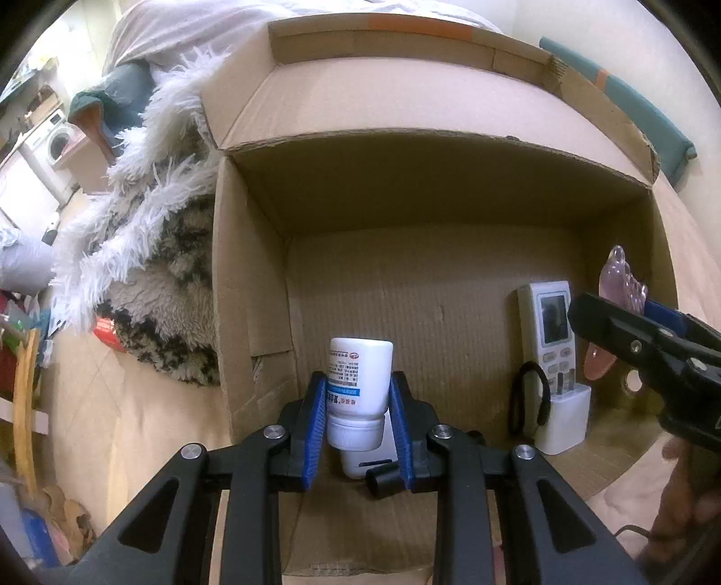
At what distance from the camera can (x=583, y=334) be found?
0.087 meters

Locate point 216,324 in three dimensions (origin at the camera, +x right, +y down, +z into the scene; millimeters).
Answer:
(-47, 6, 83)

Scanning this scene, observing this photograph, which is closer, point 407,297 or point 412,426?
point 412,426

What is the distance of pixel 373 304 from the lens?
189mm

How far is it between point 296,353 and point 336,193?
10.7 centimetres

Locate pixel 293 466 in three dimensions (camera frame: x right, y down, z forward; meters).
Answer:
(-0.019, 0.046, 0.069)

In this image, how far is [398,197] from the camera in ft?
0.485

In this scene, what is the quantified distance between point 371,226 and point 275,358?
0.109 m

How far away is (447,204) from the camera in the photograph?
161 mm

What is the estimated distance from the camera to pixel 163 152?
14.0cm

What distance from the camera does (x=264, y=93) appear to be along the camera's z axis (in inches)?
4.80

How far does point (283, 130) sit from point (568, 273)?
0.245 m

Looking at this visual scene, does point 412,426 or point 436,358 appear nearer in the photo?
point 412,426

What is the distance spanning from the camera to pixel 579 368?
0.183 m

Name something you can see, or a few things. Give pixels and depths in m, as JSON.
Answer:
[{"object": "blue-banded label", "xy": [358, 383], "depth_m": 0.104}, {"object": "grey screen", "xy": [547, 324], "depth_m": 0.170}, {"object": "open brown cardboard box", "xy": [253, 293], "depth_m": 0.117}, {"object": "white plug adapter", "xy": [563, 418], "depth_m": 0.137}]

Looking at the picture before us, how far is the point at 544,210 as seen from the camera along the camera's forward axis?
16.7 cm

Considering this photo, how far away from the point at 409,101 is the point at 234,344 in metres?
0.134

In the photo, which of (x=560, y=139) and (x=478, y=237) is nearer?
(x=560, y=139)
